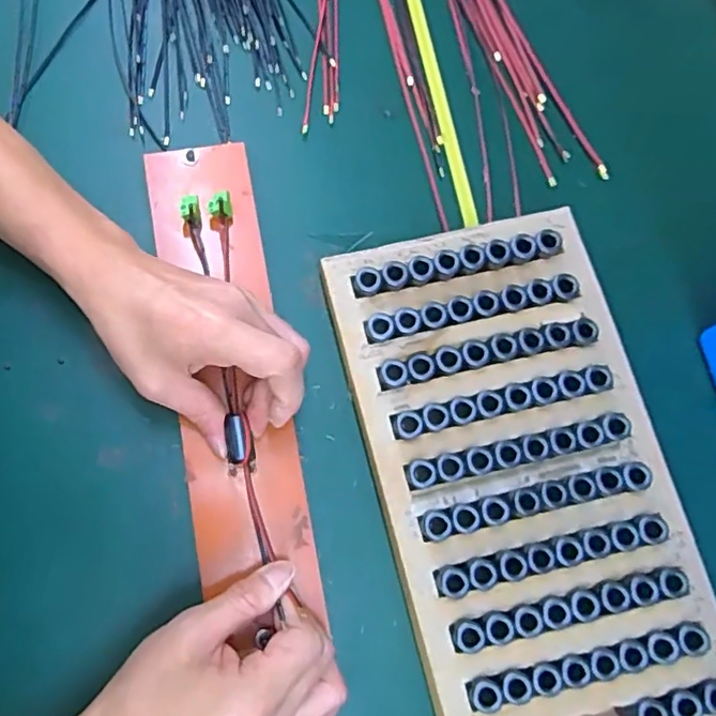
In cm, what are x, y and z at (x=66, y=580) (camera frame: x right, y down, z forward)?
(-18.0, 13.7, 35.4)

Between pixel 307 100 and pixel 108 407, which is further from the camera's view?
pixel 307 100

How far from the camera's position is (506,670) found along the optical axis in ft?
1.195

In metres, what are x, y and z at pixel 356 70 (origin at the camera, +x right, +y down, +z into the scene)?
(-0.005, -0.216, 0.481)

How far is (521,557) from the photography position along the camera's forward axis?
1.254 feet

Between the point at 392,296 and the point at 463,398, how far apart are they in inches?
3.12

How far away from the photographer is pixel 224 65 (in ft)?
1.503

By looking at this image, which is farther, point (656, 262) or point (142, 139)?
point (656, 262)

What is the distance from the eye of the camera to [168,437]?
1.267 feet

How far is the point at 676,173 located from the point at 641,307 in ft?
0.370

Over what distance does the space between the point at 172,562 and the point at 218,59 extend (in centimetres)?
36.0

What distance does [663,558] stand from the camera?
0.398 meters

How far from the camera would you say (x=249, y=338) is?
0.318 meters

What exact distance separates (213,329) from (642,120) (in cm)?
39.2

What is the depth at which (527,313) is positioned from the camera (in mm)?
423

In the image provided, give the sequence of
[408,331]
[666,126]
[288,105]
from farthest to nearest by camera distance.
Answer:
[666,126] → [288,105] → [408,331]

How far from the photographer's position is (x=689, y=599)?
1.292 feet

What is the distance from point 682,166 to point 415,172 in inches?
8.18

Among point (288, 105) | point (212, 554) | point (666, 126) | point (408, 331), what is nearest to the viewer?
point (212, 554)

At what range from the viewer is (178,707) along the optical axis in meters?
0.287

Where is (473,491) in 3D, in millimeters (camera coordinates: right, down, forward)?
(66, 82, 394)

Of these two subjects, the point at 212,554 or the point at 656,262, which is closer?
the point at 212,554

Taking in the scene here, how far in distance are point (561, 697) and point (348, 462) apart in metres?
0.175
